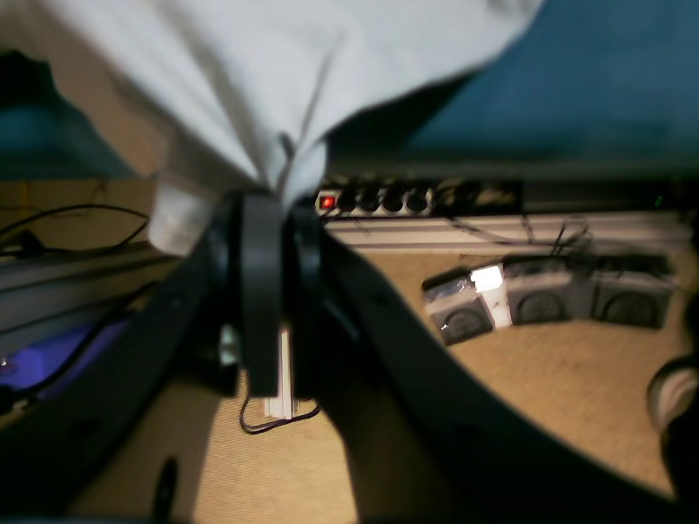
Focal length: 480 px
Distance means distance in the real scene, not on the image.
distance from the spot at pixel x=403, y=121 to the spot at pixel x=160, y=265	37.3 centimeters.
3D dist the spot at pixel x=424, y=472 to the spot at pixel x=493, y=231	82.4 centimeters.
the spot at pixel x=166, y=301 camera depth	7.9 centimeters.
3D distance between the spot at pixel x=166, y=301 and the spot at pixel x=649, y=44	16.5 centimeters.
